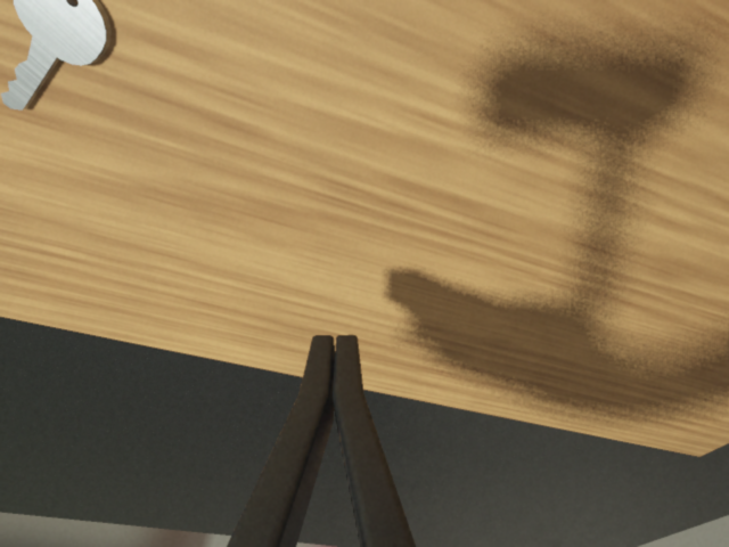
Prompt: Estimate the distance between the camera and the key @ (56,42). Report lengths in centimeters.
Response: roughly 11.8 cm

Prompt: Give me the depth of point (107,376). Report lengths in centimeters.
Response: roughly 178.4 cm

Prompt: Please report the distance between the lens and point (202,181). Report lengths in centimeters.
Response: roughly 15.3 cm

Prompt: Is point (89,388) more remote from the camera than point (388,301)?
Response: yep

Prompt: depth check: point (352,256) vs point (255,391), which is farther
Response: point (255,391)

